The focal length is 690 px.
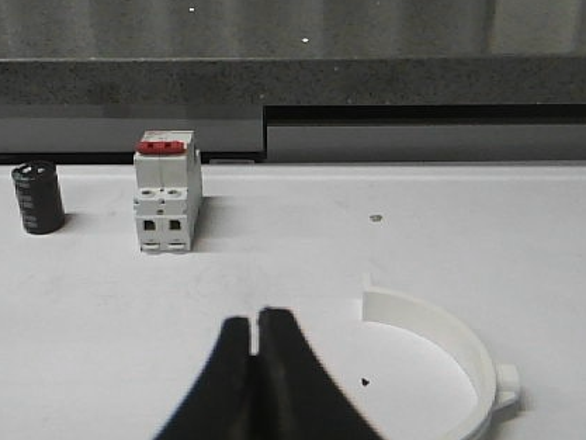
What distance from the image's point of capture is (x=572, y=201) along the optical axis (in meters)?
0.531

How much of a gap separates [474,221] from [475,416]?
208mm

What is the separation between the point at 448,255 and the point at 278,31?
0.250 m

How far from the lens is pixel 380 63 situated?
526mm

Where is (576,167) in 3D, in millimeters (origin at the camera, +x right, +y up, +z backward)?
(229, 43, -578)

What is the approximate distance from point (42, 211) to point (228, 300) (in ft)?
0.521

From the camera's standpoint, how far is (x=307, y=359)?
9.8cm

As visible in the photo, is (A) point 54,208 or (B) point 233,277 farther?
(A) point 54,208

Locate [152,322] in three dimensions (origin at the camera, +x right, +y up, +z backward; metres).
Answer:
(-0.083, -0.060, -0.408)

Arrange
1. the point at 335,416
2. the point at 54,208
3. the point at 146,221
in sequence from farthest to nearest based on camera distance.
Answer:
the point at 54,208 → the point at 146,221 → the point at 335,416

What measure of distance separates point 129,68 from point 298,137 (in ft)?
0.491

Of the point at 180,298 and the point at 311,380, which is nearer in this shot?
the point at 311,380

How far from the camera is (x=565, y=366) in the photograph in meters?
0.381

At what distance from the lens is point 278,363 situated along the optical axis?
95 millimetres

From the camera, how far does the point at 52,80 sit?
0.542 metres

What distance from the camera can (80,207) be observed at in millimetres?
525

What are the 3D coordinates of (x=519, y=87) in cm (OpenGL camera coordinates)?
(17.1, 10.0, -53.3)

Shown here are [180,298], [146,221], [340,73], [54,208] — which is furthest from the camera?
[340,73]

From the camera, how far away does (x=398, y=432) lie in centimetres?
34.1

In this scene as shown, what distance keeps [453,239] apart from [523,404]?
0.490 feet

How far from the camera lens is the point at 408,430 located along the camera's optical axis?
0.342 meters

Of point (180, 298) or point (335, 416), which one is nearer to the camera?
point (335, 416)

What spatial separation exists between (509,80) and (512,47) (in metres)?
0.030
